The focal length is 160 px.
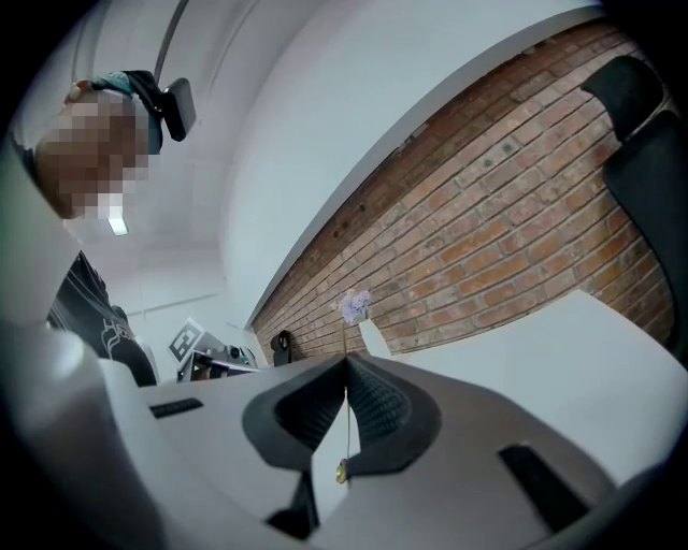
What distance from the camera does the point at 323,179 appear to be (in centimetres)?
60.1

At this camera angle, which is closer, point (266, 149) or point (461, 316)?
point (461, 316)

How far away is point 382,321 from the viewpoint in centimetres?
70.2

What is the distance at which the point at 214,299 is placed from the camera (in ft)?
7.480

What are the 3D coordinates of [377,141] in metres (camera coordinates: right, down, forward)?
(0.101, -0.424, 0.424)

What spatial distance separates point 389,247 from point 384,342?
36.7 centimetres

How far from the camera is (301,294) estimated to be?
1120 mm

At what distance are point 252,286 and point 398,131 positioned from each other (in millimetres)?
1575

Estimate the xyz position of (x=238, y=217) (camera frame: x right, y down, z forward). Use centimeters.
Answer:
(-113.0, -60.3, 146.9)

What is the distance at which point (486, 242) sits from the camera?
39.6cm

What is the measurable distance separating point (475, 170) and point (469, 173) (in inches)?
0.92

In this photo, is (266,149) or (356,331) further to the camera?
(266,149)

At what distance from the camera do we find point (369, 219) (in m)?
0.662

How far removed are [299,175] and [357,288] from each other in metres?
0.616

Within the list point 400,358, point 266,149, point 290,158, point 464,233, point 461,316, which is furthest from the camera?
point 266,149

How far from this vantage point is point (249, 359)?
168.3 cm

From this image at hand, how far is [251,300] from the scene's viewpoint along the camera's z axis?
1542mm

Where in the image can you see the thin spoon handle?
(348, 434)
